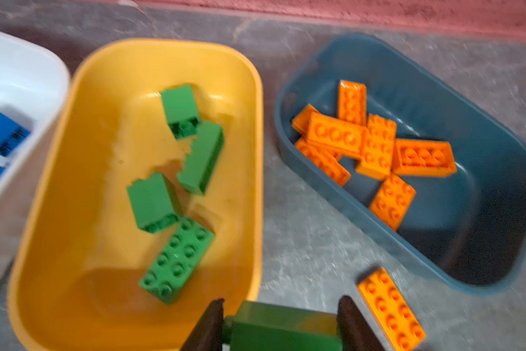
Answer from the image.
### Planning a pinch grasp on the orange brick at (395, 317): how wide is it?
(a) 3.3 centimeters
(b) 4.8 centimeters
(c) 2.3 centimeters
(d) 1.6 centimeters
(a) 3.3 centimeters

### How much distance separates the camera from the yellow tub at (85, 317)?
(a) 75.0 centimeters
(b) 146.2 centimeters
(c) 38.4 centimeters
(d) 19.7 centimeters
(d) 19.7 centimeters

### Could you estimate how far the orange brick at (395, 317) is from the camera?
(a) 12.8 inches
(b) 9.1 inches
(b) 9.1 inches

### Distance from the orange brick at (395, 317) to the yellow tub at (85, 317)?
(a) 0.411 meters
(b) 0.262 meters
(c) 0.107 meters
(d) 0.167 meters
(b) 0.262 meters

